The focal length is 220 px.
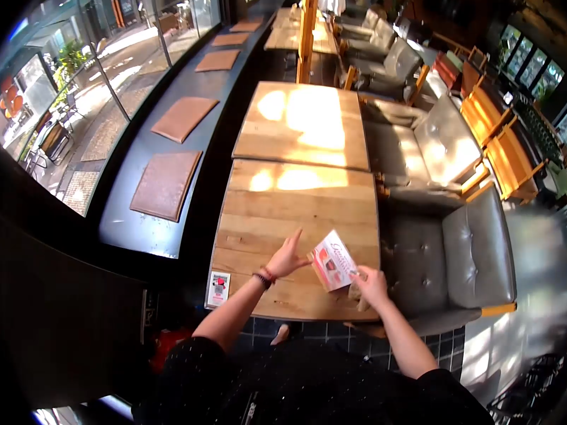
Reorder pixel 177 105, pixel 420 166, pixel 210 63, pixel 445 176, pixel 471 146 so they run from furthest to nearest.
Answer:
pixel 210 63 > pixel 177 105 > pixel 420 166 > pixel 445 176 > pixel 471 146

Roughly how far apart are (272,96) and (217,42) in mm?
1752

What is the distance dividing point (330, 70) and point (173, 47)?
7.307ft

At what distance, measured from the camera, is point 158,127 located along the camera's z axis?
126.0 cm

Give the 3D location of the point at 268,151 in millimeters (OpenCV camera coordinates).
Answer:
(-64, -260, 903)

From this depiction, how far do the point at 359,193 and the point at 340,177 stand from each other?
0.354 ft

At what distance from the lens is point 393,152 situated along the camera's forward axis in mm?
1209

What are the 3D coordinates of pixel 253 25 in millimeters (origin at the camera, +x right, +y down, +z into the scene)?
(-444, -2455, 2074)

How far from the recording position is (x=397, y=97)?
1.57 m

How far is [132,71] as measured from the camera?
2.67 meters

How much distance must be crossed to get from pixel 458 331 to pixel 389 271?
1.04m

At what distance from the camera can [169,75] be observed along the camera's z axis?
150.0 centimetres

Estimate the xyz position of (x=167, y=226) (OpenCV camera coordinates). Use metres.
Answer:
(-0.590, 0.075, 0.997)

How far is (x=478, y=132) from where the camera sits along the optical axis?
169.6cm

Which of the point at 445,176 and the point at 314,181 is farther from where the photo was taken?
the point at 445,176

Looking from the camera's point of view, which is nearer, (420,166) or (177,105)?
(420,166)

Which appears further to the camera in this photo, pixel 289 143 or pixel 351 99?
pixel 351 99

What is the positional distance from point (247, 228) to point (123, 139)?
3.975 ft

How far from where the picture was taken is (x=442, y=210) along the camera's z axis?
0.98m

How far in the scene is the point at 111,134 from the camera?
1.32 metres

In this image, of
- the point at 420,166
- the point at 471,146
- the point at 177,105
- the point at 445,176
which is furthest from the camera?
the point at 177,105

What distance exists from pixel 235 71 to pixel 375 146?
1.31 metres

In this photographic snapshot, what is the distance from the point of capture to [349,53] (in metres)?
1.69
